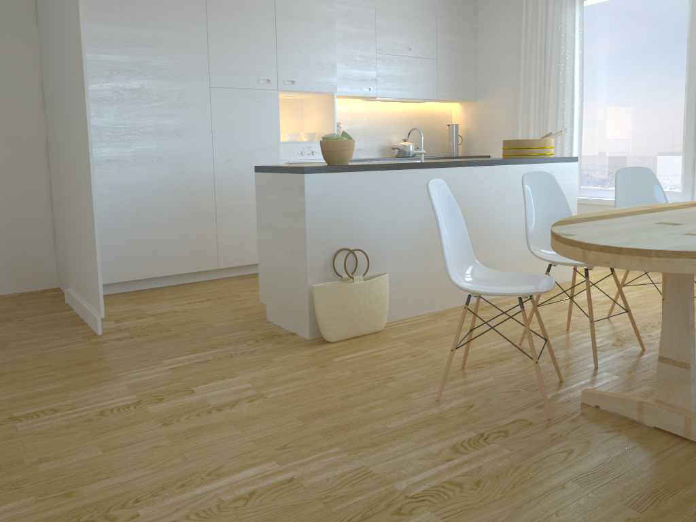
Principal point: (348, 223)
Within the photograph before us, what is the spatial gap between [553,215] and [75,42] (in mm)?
2848

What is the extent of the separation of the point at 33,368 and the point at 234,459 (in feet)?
4.85

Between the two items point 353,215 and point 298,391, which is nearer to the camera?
point 298,391

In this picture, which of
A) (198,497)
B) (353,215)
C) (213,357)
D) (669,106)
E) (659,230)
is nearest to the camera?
(198,497)

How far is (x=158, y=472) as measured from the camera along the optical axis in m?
1.96

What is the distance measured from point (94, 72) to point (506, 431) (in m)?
3.62

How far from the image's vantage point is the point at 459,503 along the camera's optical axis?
1749 mm

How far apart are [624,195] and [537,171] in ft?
2.37

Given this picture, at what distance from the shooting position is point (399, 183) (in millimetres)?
3579

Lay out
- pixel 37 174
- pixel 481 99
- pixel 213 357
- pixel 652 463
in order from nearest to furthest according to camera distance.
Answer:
pixel 652 463 → pixel 213 357 → pixel 37 174 → pixel 481 99

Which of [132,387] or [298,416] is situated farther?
[132,387]

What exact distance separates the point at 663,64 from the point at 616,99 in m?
0.48

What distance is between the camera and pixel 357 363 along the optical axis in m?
2.92

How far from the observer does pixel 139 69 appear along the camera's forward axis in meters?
4.41

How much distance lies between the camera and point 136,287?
15.2ft

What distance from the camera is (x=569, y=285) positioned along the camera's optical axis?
4.49 meters

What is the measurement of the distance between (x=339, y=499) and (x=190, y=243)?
129 inches

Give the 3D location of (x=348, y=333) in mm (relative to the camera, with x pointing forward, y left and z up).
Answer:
(3283, -2, -602)

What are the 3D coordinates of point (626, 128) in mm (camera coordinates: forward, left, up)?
(5388, -2493, 844)

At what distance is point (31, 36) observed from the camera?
14.9ft

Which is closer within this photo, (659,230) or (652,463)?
(652,463)

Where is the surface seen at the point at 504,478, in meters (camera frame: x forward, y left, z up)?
(1.88, -0.49, -0.80)

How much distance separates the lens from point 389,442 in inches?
83.8
